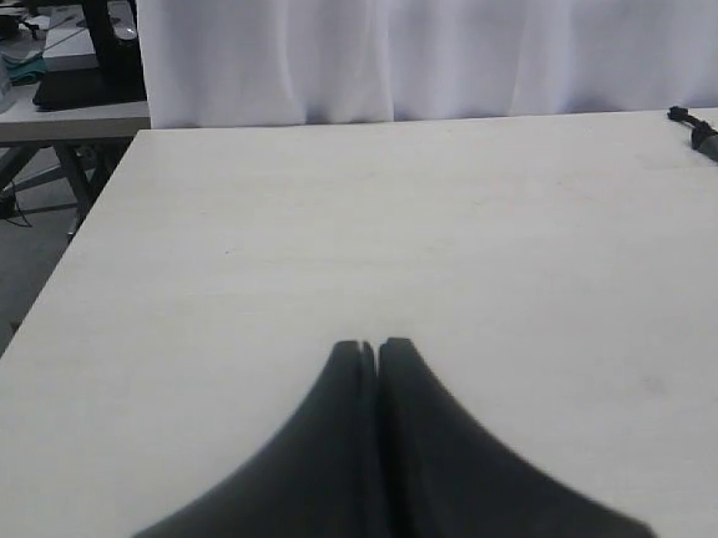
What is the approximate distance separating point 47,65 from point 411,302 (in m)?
0.671

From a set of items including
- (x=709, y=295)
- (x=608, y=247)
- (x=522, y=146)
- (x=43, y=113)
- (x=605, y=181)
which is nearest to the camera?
(x=709, y=295)

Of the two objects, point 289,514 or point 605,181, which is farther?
point 605,181

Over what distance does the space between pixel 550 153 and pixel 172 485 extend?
45.1 cm

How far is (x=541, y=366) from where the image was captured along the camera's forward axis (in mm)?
376

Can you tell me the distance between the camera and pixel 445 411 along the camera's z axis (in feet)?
0.287

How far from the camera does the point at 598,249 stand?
1.534 ft

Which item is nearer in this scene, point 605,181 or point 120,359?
point 120,359

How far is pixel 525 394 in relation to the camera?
0.360 meters

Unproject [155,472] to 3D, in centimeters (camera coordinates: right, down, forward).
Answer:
(-10.6, 10.6, 33.0)

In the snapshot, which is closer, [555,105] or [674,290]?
[674,290]

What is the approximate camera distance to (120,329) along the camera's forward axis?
1.373 ft

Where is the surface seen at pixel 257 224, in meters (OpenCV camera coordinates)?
(-0.085, -0.037, 0.514)

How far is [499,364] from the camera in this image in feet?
1.243

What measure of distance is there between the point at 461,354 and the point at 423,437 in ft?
1.030

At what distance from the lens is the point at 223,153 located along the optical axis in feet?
2.035

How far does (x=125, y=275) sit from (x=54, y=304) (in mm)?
50

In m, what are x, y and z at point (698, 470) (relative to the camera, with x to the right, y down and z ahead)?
(0.174, 0.103, 0.317)

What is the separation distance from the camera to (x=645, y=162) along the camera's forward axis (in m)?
0.571

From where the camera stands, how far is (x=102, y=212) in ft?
1.766

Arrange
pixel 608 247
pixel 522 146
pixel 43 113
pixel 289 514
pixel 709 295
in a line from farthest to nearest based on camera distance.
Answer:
pixel 43 113 → pixel 522 146 → pixel 608 247 → pixel 709 295 → pixel 289 514

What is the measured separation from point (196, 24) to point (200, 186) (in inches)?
6.70

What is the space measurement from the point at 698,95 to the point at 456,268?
402 mm
